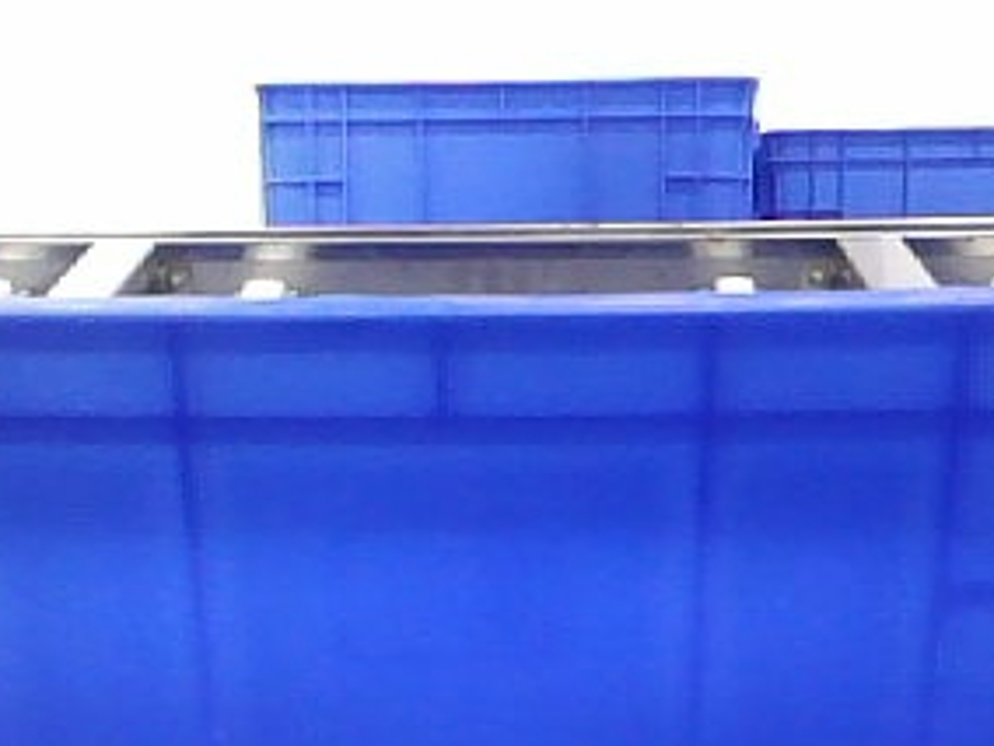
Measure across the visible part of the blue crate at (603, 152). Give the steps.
Real size ≈ 42.0 cm
Edges: (264, 156), (751, 149)
Size in the image = sqrt((751 - 264)^2 + (156 - 149)^2) = 487 px
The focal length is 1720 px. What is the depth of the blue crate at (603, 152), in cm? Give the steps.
Distance from the camera = focal length * real size / size in the image = 1720 * 42.0 / 487 = 148.3 cm
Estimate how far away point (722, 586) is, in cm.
47.2
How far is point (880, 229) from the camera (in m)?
1.140
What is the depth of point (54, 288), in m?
1.060
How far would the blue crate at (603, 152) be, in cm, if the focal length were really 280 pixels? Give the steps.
Distance from the camera = focal length * real size / size in the image = 280 * 42.0 / 487 = 24.1 cm
